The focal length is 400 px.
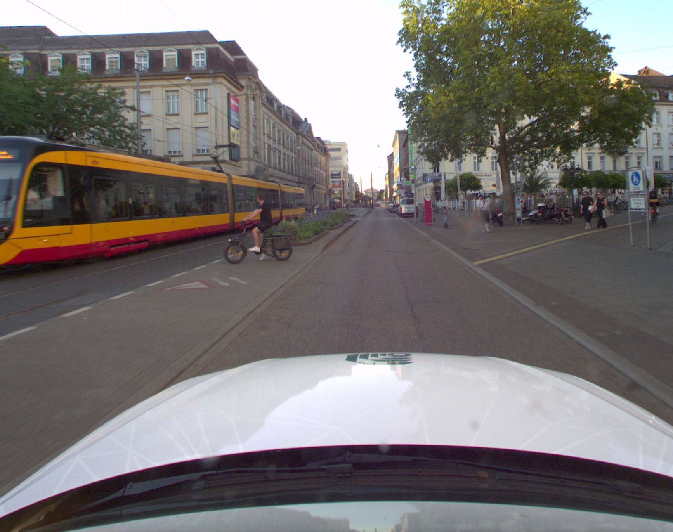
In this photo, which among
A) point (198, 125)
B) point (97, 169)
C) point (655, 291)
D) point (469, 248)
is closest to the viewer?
point (655, 291)

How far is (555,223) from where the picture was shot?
21.9 m

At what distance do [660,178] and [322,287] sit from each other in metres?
60.9

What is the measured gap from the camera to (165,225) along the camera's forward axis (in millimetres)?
15545

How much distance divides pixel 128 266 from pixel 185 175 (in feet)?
21.2

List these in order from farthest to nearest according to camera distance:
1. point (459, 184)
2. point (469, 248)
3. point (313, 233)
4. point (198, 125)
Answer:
point (198, 125)
point (459, 184)
point (313, 233)
point (469, 248)

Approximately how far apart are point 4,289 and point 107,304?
144 inches

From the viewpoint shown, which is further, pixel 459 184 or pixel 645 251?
pixel 459 184

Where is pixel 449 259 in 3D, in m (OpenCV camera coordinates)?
(3.10, -0.19, 10.76)

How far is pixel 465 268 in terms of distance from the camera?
9.38 m

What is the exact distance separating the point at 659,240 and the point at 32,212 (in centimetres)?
1710

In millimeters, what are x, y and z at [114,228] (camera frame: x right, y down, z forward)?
(-6605, -1204, 12679)

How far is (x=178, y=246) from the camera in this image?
17.7 metres

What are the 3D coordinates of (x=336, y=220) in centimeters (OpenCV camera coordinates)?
(6, -297, 2605)

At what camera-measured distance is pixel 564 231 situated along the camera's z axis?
16.3m

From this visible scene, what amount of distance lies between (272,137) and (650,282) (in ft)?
208

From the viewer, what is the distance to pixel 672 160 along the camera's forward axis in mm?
59879

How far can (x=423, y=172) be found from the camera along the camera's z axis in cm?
6020

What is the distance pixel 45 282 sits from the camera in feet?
31.9

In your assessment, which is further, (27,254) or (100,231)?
(100,231)

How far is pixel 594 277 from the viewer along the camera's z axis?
710cm

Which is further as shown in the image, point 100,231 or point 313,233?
point 313,233

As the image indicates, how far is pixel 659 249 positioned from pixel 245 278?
408 inches
